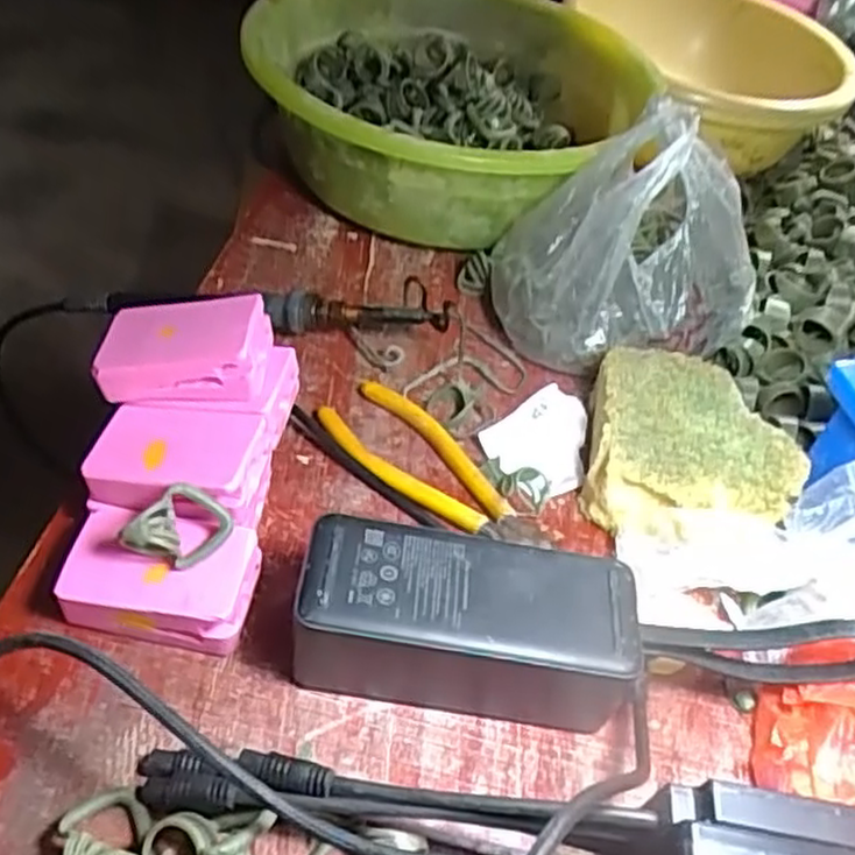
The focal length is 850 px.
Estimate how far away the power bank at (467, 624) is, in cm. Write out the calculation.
Endpoints: (294, 602), (643, 660)
True span: about 14.1 cm
Apparent span = sqrt((643 - 294)^2 + (660 - 602)^2) = 354 px
Distance from the camera = focal length * true span / apparent span = 850 * 14.1 / 354 = 33.9 cm
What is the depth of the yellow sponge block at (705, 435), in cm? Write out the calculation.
Endpoints: (587, 461), (809, 461)
True span: about 11.1 cm
Apparent span = 809 - 587 = 222 px
Distance from the camera = focal length * true span / apparent span = 850 * 11.1 / 222 = 42.5 cm
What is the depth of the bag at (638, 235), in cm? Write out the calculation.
Endpoints: (655, 96), (655, 347)
True span: about 13.8 cm
Apparent span = 347 - 96 = 251 px
Distance from the camera = focal length * true span / apparent span = 850 * 13.8 / 251 = 46.7 cm
